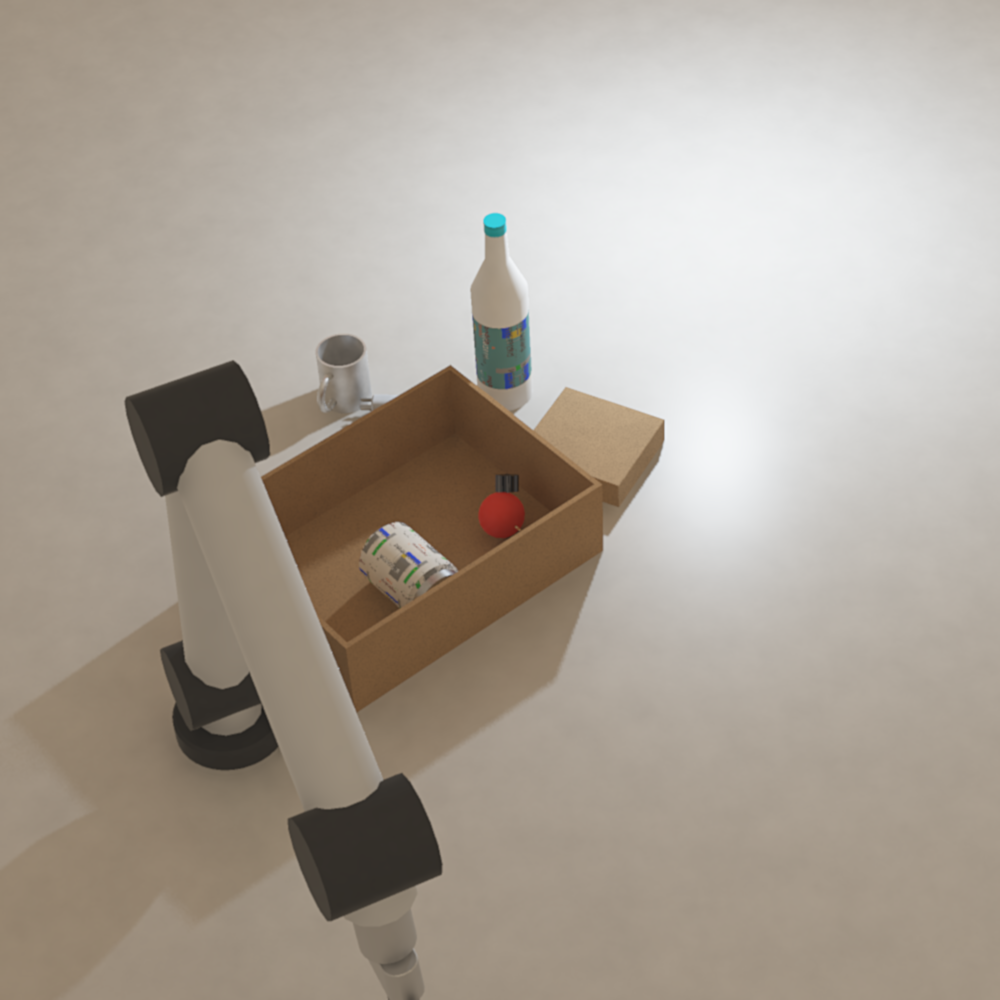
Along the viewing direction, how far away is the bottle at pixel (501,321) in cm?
About 304 cm.

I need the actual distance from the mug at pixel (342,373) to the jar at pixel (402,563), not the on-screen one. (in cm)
About 37 cm.

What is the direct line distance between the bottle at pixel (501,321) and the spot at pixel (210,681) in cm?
About 67 cm.

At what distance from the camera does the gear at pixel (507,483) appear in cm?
About 296 cm.

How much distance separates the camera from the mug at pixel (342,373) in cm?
About 312 cm.

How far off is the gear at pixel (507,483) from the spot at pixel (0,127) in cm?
About 121 cm.

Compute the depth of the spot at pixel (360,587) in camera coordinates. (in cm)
About 294 cm.

